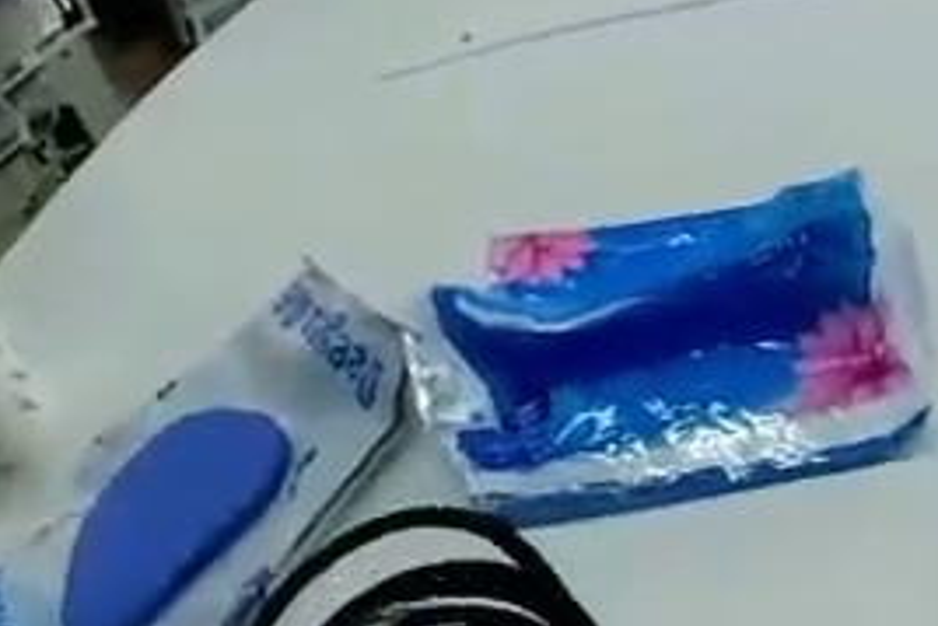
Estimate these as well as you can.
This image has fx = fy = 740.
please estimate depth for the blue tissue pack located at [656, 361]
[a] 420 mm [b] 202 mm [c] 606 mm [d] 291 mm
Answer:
b
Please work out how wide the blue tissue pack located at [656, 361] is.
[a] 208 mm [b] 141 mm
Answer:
b
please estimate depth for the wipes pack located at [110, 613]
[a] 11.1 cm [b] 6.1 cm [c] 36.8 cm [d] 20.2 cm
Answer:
d
